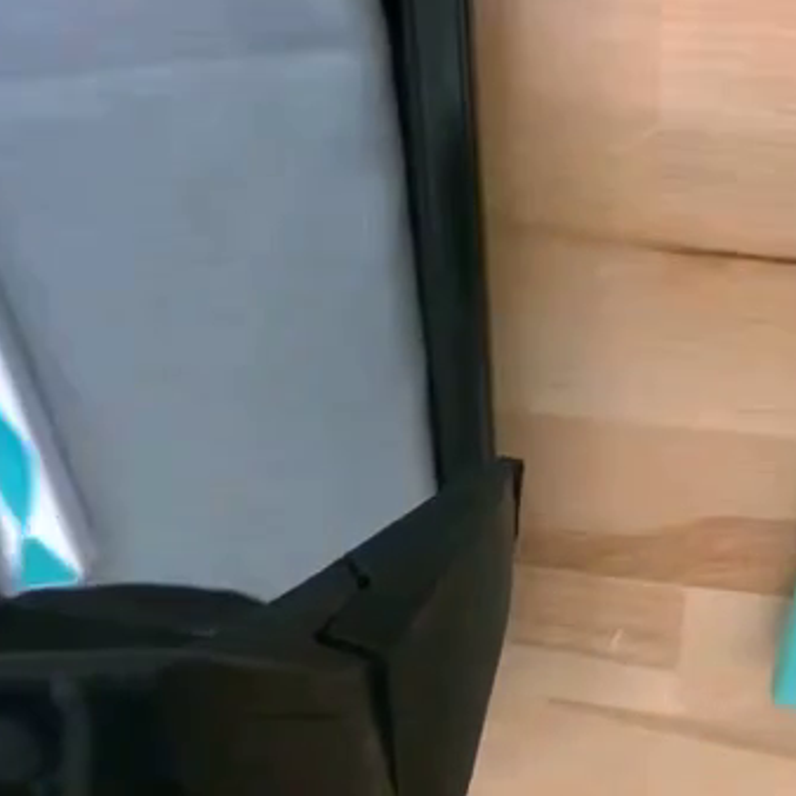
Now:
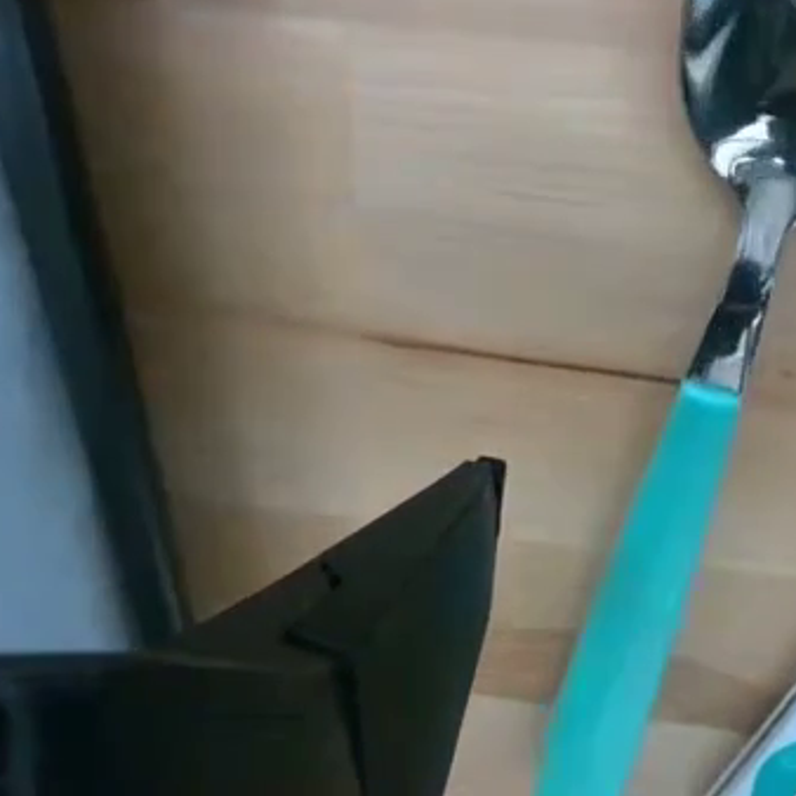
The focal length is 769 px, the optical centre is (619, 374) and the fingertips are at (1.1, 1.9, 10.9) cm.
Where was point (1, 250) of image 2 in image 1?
[383, 183]
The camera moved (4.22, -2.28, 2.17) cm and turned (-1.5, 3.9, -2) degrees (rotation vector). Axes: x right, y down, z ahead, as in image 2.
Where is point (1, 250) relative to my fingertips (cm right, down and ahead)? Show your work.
Same point in image 1: (383, 183)
Lens distortion: small
Without the rotation = (383, 183) rotated by (1.5, -3.9, 2) degrees = (330, 147)
Disparity in x = 330 - 1 = 329 px
Pixels from centre = 330 - 619 = -289 px
Depth = (focal length × move right - pixels from centre × move ahead) / disparity = (769 × 4.22 - (-289) × 2.17) / 329 = (3245.18 - (-627.13)) / 329 = 3872.31 / 329 = 11.8 cm
Right of the camera = (x - centre x) × depth / focal length = (1 - 619) × 11.8 / 769 = -9.5 cm
Down from the camera = (y - centre y) × depth / focal length = (250 - 374) × 11.8 / 769 = -1.9 cm
From the fingertips = (right, down, depth) - fingertips = (-9.5, -1.9, 11.8) - (1.1, 1.9, 10.9) = (-10.6, -3.8, 0.9) cm
Between the fingers? no
